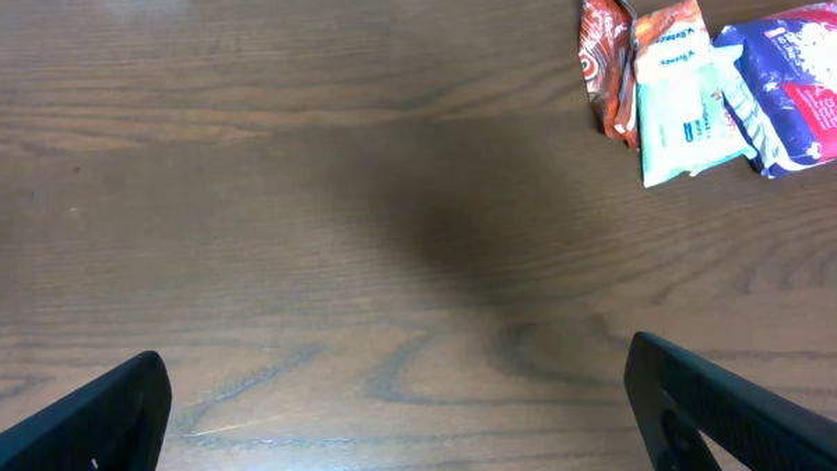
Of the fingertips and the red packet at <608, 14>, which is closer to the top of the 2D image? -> the red packet at <608, 14>
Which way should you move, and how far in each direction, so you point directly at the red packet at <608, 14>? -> 0.200 m to the right / 0.069 m up
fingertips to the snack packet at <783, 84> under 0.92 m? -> yes
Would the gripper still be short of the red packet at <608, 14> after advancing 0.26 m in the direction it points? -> yes
